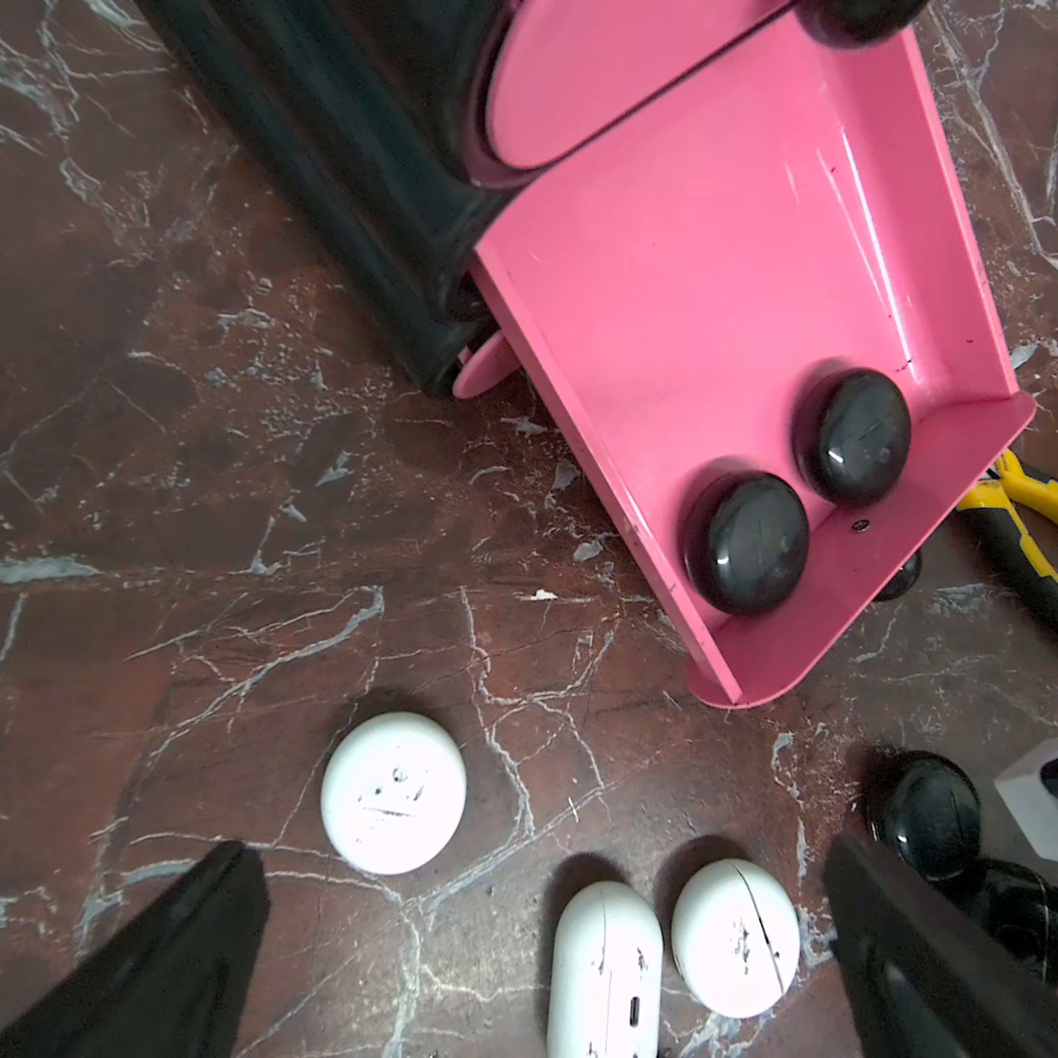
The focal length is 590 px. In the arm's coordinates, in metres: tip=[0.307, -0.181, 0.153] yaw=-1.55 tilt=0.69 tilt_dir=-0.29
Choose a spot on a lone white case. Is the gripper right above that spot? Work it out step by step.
Lone white case: pixel (393, 791)
Going straight down, the gripper lands at: (458, 740)
Gap right in the image ≈ -0.022 m
Gap up in the image ≈ -0.014 m
Image right, in the arm's axes = (cos(yaw), sin(yaw)) = (cos(-1.55), sin(-1.55)) = (0.021, -1.000)
Image up, in the arm's axes = (-sin(yaw), cos(yaw)) = (1.000, 0.021)
Move = gap right × image right + gap up × image up = -0.022 × (0.021, -1.000) + (-0.014) × (1.000, 0.021) = (-0.014, 0.022) m
Goal = tip + move = (0.307, -0.181) + (-0.014, 0.022) = (0.293, -0.159) m
Length of the move = √((-0.014)² + 0.022²) = 0.026 m
Lined up (within 0.02 m)? 0.026 ≥ 0.02, so no
